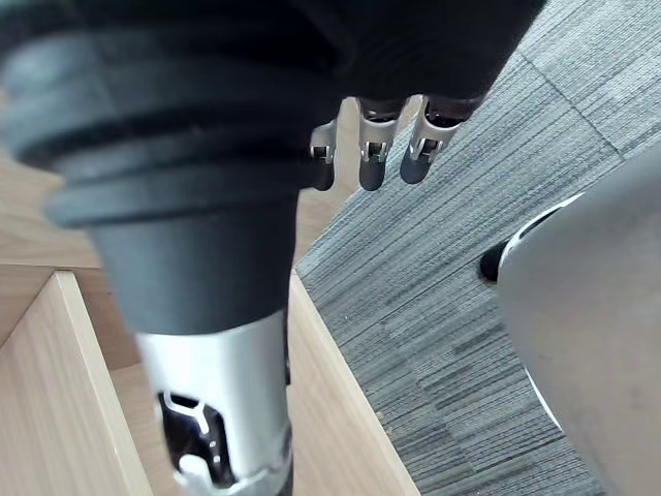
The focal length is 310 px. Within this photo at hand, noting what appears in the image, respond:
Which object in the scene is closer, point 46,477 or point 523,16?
point 523,16

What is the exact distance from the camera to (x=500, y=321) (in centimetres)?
54.1

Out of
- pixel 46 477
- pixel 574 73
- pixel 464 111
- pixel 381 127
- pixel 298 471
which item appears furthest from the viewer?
pixel 298 471

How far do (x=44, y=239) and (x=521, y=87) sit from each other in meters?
0.714

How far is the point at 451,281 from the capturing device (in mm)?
579

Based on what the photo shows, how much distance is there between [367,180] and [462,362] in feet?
1.616

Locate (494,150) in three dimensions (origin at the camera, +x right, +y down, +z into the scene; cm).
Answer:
(30.6, -19.6, 55.2)

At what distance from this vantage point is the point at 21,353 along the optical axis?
348 millimetres

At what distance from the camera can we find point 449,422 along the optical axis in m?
0.571

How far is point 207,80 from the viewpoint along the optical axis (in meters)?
0.040

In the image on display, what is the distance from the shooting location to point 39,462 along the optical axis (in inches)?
12.61

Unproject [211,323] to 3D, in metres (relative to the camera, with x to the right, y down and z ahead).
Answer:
(-0.018, 0.010, 0.049)

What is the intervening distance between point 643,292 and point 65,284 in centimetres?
44.7

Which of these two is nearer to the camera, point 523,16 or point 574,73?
point 523,16

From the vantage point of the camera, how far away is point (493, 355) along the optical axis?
1.781 feet

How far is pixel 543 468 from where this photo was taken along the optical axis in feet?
1.640

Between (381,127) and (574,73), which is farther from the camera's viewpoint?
(574,73)

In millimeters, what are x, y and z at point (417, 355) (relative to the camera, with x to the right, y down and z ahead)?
(186, 185, 604)

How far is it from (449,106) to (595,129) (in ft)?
1.819

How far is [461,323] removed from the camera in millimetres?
570

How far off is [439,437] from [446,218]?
1.341 feet

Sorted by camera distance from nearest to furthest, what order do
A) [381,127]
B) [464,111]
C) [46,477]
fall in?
1. [464,111]
2. [381,127]
3. [46,477]

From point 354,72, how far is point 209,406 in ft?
0.231
